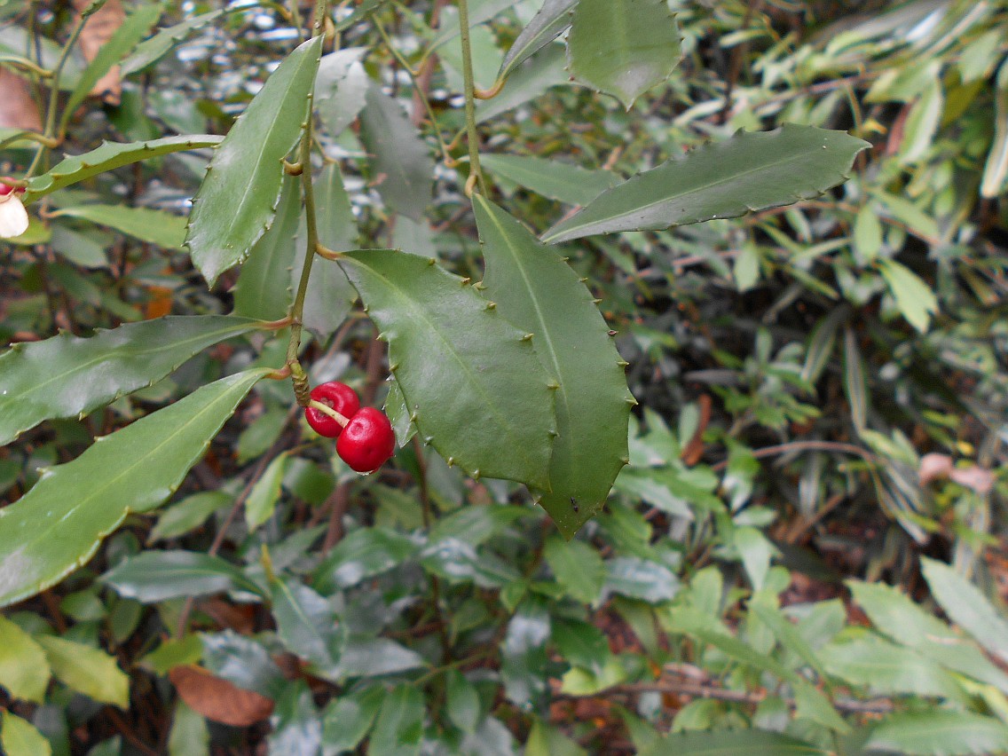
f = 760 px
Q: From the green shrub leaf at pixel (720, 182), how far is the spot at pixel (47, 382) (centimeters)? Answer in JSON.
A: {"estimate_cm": 10.2}
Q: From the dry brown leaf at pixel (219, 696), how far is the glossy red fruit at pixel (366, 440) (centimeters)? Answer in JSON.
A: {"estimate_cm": 19.5}
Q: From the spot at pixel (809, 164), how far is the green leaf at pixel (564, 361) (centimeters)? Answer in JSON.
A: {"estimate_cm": 4.5}
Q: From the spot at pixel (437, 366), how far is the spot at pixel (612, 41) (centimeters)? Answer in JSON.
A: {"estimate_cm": 5.0}
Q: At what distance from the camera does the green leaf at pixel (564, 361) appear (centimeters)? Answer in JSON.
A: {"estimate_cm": 10.3}
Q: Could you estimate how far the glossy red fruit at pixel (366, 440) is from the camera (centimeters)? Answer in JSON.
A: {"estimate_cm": 11.1}
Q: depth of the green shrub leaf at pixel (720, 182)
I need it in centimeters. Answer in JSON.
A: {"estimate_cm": 11.3}
